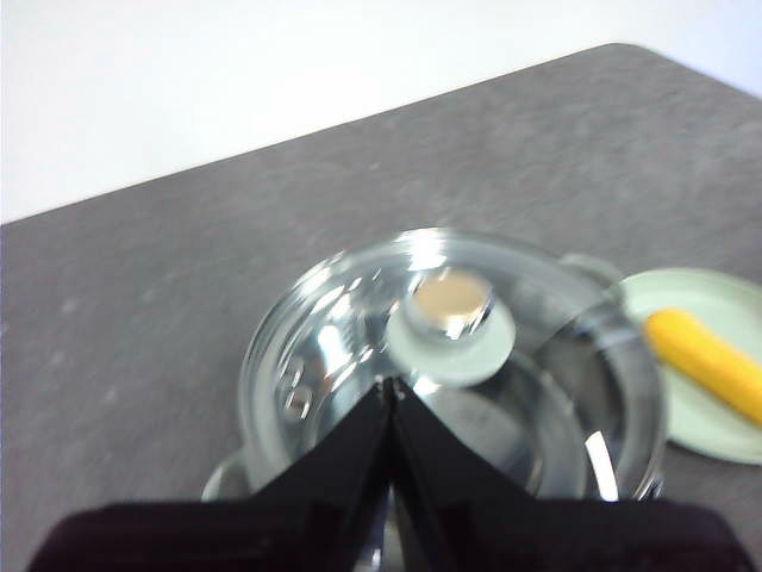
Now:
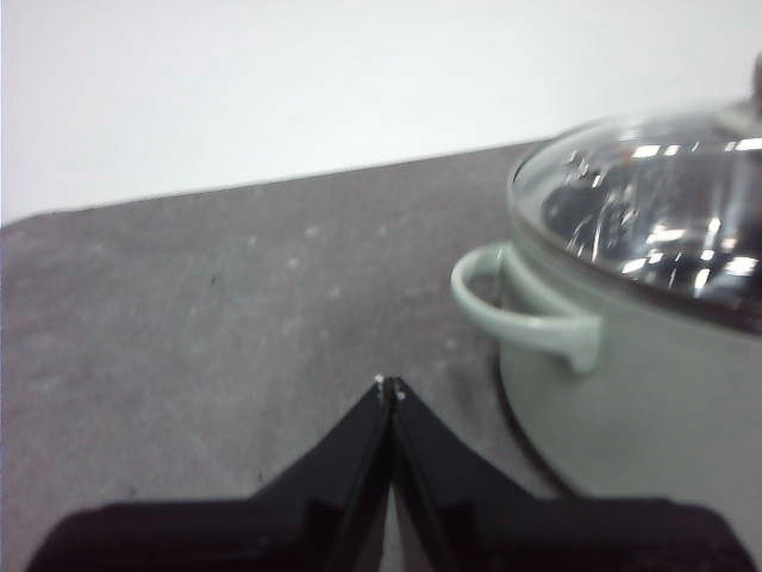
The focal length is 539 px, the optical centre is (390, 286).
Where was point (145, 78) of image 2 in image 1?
out of view
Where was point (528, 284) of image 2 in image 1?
hidden
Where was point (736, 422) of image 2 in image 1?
out of view
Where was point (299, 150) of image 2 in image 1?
[31, 186]
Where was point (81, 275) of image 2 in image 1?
out of view
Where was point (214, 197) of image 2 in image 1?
out of view
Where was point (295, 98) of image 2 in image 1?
[10, 134]
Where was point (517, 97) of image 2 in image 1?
[266, 98]
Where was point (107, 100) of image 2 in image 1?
out of view
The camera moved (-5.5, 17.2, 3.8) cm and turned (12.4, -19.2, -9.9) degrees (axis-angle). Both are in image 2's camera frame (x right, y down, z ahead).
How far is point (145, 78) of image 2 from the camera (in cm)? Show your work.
In image 1: out of view, so can't triangulate
Depth ≈ 68.2 cm
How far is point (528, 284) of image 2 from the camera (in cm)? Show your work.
In image 1: hidden, so can't triangulate
Depth ≈ 23.0 cm
